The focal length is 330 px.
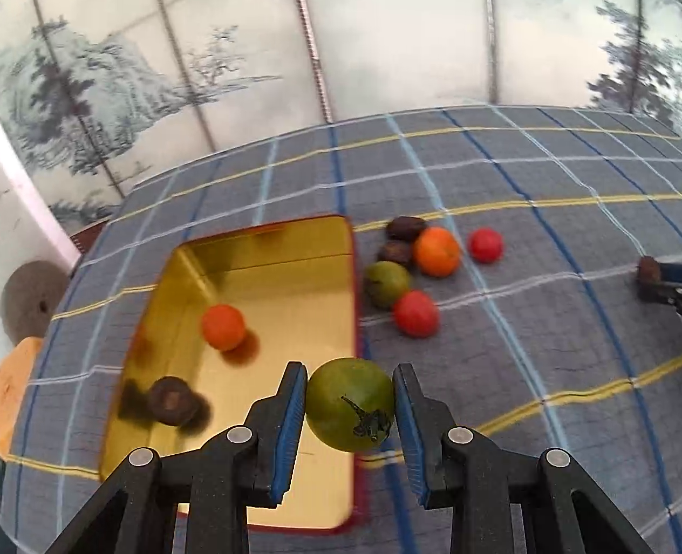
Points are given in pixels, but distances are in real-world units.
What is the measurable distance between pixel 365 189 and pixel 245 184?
0.19 metres

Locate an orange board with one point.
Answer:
[9, 406]

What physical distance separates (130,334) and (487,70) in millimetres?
1026

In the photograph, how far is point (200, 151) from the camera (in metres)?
1.10

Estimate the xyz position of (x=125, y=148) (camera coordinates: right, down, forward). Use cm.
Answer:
(-85.5, -51.5, 103.7)

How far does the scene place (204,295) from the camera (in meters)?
0.32

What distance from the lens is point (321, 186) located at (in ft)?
1.36

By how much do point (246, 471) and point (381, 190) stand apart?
14.09 inches

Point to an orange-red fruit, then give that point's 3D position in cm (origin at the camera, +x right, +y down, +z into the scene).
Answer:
(223, 326), at (-9.3, 3.9, 24.8)

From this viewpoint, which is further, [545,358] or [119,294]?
[119,294]

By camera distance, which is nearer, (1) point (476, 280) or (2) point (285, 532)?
(2) point (285, 532)

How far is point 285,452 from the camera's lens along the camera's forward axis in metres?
0.07

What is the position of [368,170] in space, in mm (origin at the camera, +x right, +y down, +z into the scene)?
(36, -140, 421)

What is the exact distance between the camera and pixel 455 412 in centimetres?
19.5

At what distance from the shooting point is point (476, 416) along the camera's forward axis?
18.8 cm

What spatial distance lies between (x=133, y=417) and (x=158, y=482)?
0.20 m

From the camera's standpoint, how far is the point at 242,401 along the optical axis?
229 millimetres

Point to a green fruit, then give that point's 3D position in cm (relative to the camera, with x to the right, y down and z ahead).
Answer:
(386,285), at (3.4, 0.6, 24.7)

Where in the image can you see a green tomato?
(347, 403)

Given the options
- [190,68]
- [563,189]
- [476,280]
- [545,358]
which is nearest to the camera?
[545,358]

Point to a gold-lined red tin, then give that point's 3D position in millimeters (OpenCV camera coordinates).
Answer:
[287, 271], at (-51, -5, 314)

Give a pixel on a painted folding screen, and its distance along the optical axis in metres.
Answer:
(401, 28), 0.679 metres

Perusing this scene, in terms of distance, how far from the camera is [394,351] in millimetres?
237
